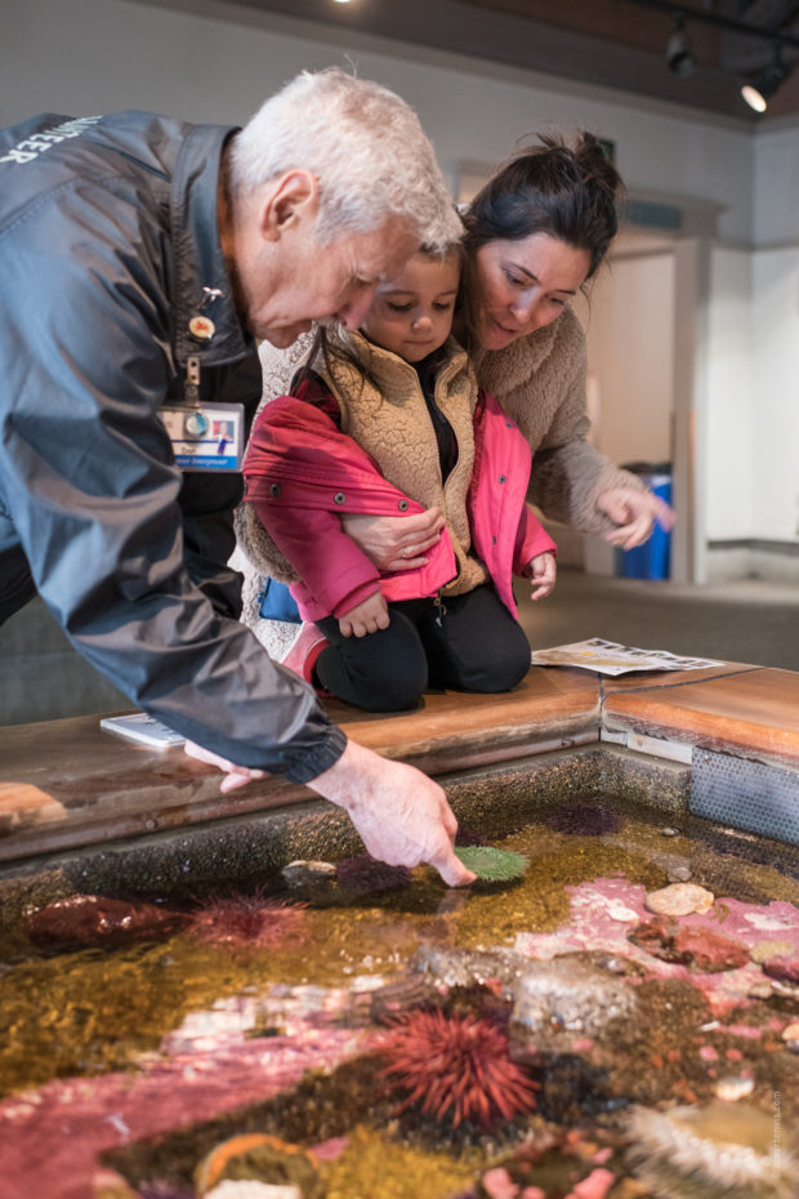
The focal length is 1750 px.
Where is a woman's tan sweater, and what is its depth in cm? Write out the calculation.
Pixel: (534, 409)
Edges: (236, 513), (584, 413)
Apparent span = √((584 - 236)² + (513 - 413)²) = 362 px
Actual span ≈ 50.2 cm
Distance = focal length × actual span / apparent span = 1750 × 50.2 / 362 = 242.7 cm
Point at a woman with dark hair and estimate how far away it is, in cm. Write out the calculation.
Pixel: (526, 350)
Edges: (425, 562), (584, 133)
Apparent span = √((584 - 425)² + (562 - 133)²) = 458 px
Actual span ≈ 57.8 cm
Distance = focal length × actual span / apparent span = 1750 × 57.8 / 458 = 220.9 cm
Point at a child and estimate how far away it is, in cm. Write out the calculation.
Pixel: (398, 463)
Edges: (379, 289), (418, 699)
Apparent span = √((418 - 379)² + (699 - 289)²) = 412 px
Actual span ≈ 52.4 cm
Distance = focal length × actual span / apparent span = 1750 × 52.4 / 412 = 222.6 cm
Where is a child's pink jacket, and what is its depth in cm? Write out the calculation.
Pixel: (355, 484)
Edges: (246, 494), (540, 525)
Apparent span = √((540 - 246)² + (525 - 494)²) = 296 px
Actual span ≈ 36.9 cm
Distance = focal length × actual span / apparent span = 1750 × 36.9 / 296 = 218.2 cm
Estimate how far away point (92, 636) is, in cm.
160.7
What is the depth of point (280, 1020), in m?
1.603
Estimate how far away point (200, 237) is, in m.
1.671
